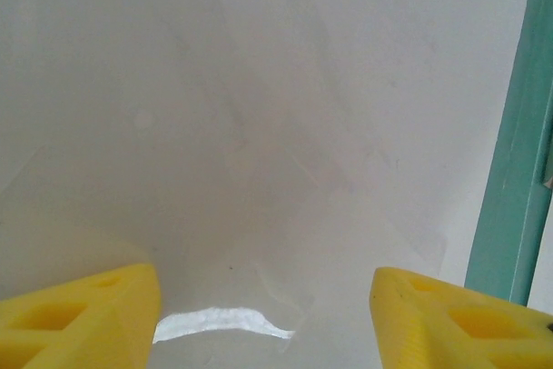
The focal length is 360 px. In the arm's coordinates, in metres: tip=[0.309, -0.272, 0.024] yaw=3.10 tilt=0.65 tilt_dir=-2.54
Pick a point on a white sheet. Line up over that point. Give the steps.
White sheet: pixel (262, 138)
Going straight down, the gripper lands at: (244, 268)
Offset right in the image ≈ 0.006 m
Offset up in the image ≈ 0.038 m
Image right, in the arm's axes = (cos(yaw), sin(yaw)) = (cos(3.10), sin(3.10)) = (-0.999, 0.042)
Image up, in the arm's axes = (-sin(yaw), cos(yaw)) = (-0.042, -0.999)
Move = offset right * image right + offset up * image up = 0.006 * (-0.999, 0.042) + 0.038 * (-0.042, -0.999) = (-0.008, -0.038) m
New position = tip + move = (0.309, -0.272) + (-0.008, -0.038) = (0.301, -0.310) m
Length of the move = sqrt((-0.008)^2 + (-0.038)^2) = 0.039 m
Lined up already (within 0.02 m)? 0.039 >= 0.02, so no
